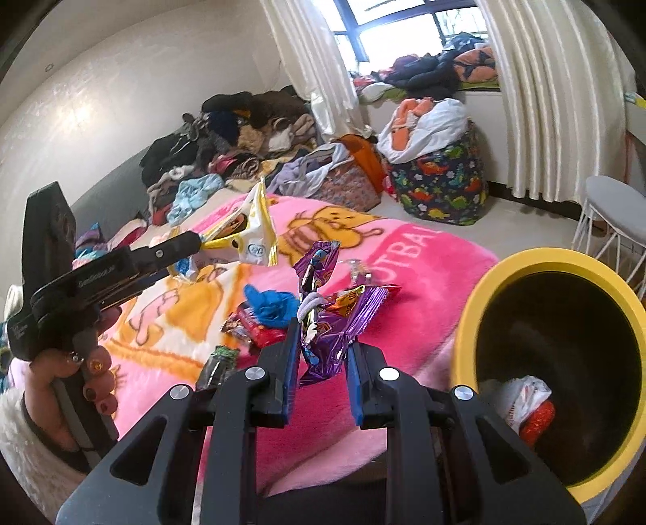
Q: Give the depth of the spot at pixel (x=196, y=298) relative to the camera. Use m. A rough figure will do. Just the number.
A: 0.39
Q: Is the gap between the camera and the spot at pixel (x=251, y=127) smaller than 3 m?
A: Yes.
